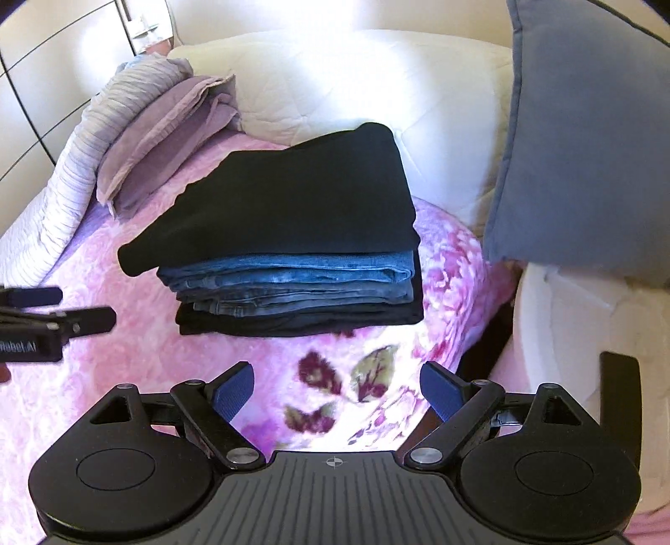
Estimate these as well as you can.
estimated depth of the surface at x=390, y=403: 383 mm.
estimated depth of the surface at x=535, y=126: 293 mm.
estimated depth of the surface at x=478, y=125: 376 mm.
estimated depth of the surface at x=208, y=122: 714 mm.
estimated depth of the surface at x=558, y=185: 309 mm.
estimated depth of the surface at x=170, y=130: 649 mm.
